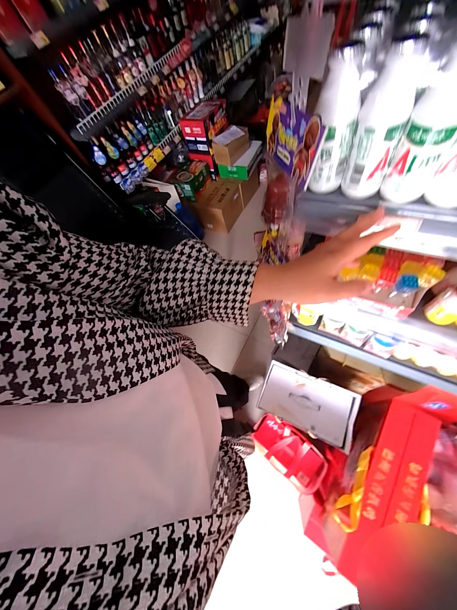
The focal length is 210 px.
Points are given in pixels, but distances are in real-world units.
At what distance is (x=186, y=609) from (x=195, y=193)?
201.5cm

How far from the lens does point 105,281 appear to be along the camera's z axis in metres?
0.249

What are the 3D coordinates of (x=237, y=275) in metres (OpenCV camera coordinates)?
(0.012, -0.039, 0.279)

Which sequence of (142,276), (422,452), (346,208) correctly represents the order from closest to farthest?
(142,276) → (346,208) → (422,452)

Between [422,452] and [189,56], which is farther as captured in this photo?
[189,56]

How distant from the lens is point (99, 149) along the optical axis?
1427 millimetres

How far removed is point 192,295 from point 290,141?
219 millimetres

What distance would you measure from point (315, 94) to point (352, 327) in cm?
56.0

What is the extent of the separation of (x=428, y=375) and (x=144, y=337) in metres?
0.758

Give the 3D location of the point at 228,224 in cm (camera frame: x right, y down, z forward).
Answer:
(0.2, -76.7, 203.6)

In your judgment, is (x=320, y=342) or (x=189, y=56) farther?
(x=189, y=56)

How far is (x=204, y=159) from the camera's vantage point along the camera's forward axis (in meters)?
1.808

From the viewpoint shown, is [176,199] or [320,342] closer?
[320,342]

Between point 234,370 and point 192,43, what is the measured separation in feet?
7.895

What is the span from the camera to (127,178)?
1.592m

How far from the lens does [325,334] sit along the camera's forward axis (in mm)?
705

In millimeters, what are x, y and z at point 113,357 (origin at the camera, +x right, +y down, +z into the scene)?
(-106, 49, 197)

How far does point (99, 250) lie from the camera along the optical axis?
25.2 cm

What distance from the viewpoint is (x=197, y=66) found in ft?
5.898

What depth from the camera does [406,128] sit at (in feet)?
0.757

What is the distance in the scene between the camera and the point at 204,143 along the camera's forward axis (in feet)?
5.660

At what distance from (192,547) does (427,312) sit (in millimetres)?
543

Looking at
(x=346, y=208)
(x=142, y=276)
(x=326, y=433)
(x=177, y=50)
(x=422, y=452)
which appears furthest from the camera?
(x=177, y=50)
